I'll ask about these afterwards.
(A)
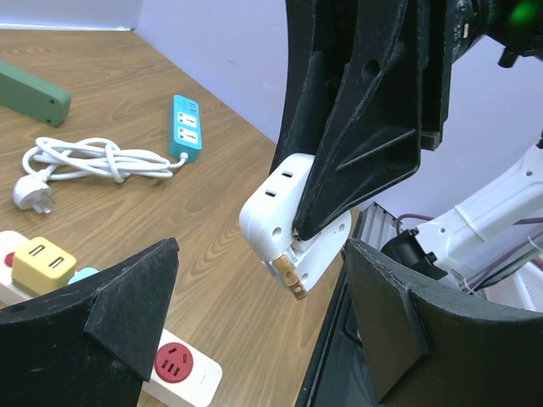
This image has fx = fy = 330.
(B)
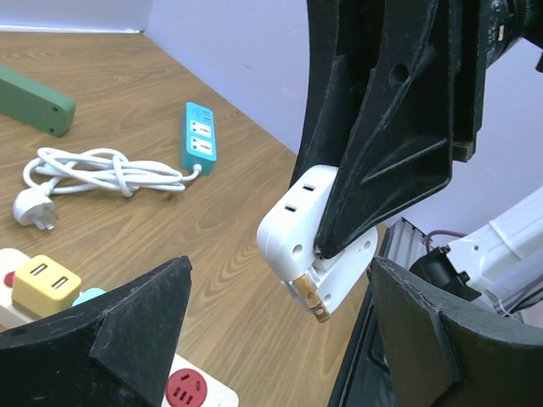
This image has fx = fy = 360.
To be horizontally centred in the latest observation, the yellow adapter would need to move right.
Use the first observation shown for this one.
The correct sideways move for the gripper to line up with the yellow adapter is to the left.
